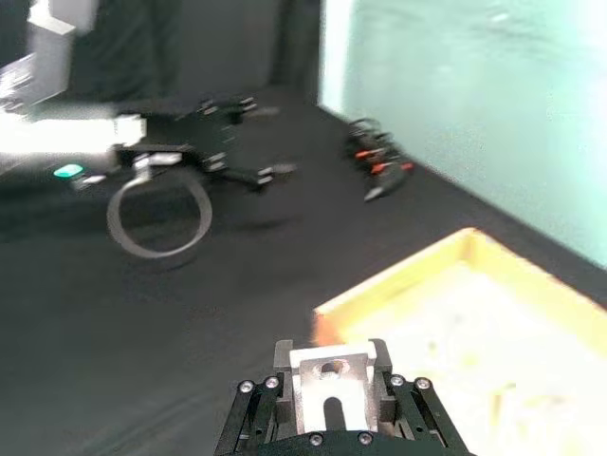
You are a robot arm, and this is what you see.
Determine whether the box at pixel <417, 286> is positioned at a distance of less than 20 cm from the camera.
no
ok so point <429, 32> and point <156, 413>, which one is further away from the camera in this shot
Point <429, 32> is further.
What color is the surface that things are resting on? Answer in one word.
Black
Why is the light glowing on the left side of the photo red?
It's green, not red.
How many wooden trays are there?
There is one wooden tray.
Please tell me the depth of point <356, 173> as seen from the camera.
Roughly 53.2 cm from the viewpoint.
